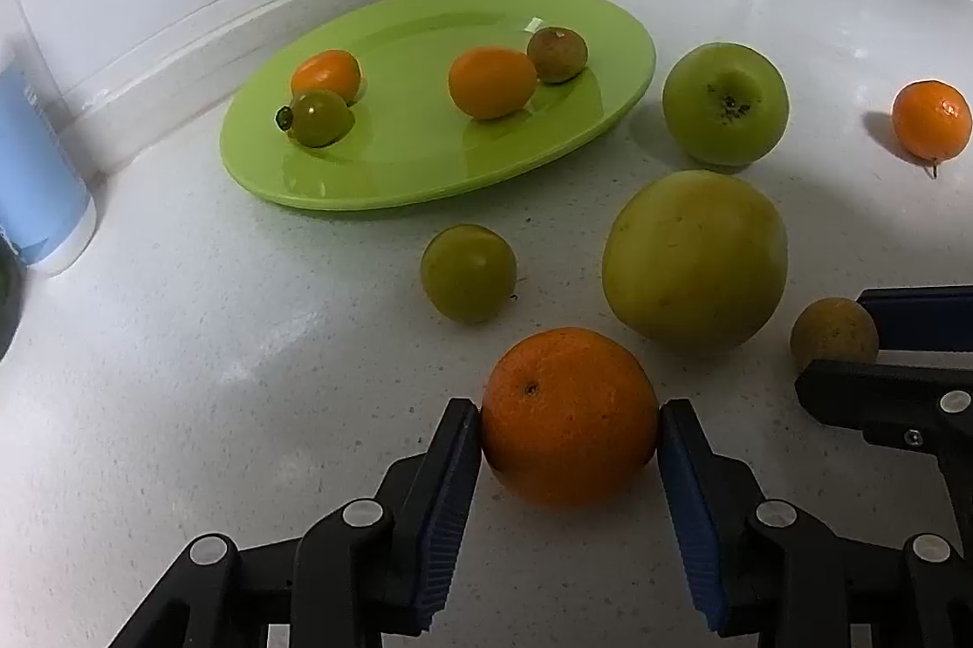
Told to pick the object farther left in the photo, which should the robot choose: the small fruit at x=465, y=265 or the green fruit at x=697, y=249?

The small fruit.

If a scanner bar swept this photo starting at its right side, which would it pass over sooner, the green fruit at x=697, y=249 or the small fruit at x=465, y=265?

The green fruit.

